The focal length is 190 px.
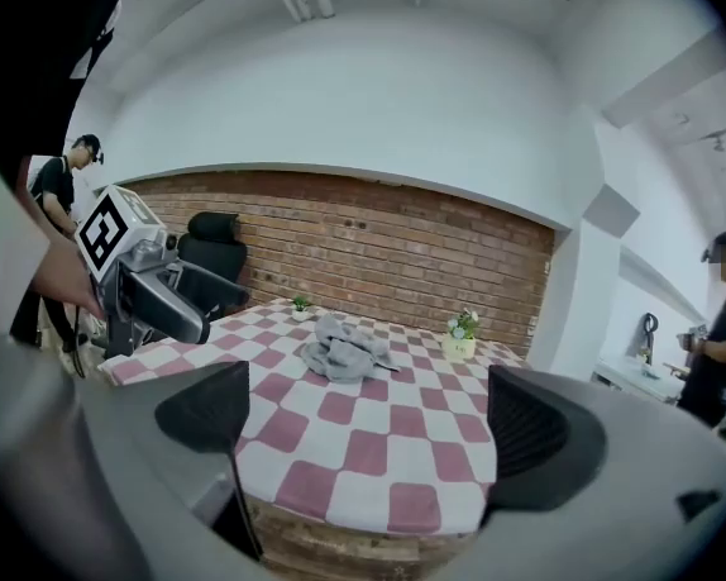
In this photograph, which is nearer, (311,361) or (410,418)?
(410,418)

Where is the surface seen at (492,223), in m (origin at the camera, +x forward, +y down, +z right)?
(0.817, -0.333, 0.658)

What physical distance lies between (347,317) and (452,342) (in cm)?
47.8

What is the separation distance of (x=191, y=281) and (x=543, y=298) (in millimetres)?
1380

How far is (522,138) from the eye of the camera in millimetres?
600

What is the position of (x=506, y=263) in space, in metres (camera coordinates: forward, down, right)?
(0.836, -0.128, 0.740)

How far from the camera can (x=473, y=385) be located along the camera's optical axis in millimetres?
486

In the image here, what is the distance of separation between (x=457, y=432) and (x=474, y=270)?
2.516 feet

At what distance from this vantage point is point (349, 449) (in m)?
0.260

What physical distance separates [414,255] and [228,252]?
97.5 cm

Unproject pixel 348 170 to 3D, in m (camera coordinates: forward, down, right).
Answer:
(0.767, -0.542, -0.069)

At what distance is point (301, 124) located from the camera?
729 mm

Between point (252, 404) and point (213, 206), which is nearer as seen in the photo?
point (252, 404)

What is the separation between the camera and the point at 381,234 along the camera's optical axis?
0.897 meters

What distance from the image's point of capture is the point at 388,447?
0.274 metres

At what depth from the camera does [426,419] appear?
34.9cm

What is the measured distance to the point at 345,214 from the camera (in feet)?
2.962

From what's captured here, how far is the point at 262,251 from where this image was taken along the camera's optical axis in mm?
984

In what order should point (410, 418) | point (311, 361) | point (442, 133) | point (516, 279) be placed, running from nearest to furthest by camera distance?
point (410, 418), point (311, 361), point (442, 133), point (516, 279)

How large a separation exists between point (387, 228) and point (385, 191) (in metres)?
0.187

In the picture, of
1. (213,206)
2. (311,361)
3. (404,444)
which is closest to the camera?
(404,444)

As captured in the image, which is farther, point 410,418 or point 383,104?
point 383,104

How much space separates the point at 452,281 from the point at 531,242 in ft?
1.700
